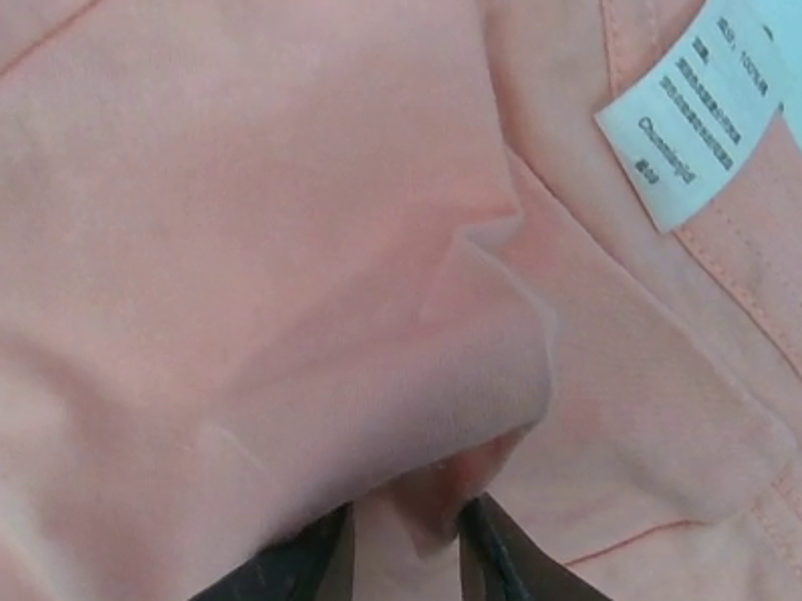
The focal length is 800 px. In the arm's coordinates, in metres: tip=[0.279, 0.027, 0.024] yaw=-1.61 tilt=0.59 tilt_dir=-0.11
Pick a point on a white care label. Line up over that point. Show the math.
White care label: pixel (684, 130)
Going straight down, the gripper lands at: (402, 497)
Error right in the image ≈ 0.048 m
Error up in the image ≈ 0.067 m
Image right, in the arm's axes = (cos(yaw), sin(yaw)) = (cos(-1.61), sin(-1.61)) = (-0.039, -0.999)
Image up, in the arm's axes = (-sin(yaw), cos(yaw)) = (0.999, -0.039)
Move = error right × image right + error up × image up = 0.048 × (-0.039, -0.999) + 0.067 × (0.999, -0.039) = (0.065, -0.051) m
New position = tip + move = (0.279, 0.027) + (0.065, -0.051) = (0.344, -0.024) m
Distance to move = √(0.065² + (-0.051)²) = 0.083 m
Lined up before the move (within 0.02 m)? 0.083 ≥ 0.02, so no
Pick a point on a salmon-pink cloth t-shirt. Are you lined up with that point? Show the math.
Salmon-pink cloth t-shirt: pixel (178, 238)
Going straight down, the gripper lands at: (402, 497)
Error right in the image ≈ -0.040 m
Error up in the image ≈ 0.049 m
Image right, in the arm's axes = (cos(yaw), sin(yaw)) = (cos(-1.61), sin(-1.61)) = (-0.039, -0.999)
Image up, in the arm's axes = (-sin(yaw), cos(yaw)) = (0.999, -0.039)
Move = error right × image right + error up × image up = -0.040 × (-0.039, -0.999) + 0.049 × (0.999, -0.039) = (0.051, 0.038) m
New position = tip + move = (0.279, 0.027) + (0.051, 0.038) = (0.330, 0.065) m
Distance to move = √(0.051² + 0.038²) = 0.064 m
Lined up (within 0.02 m)? 0.064 ≥ 0.02, so no
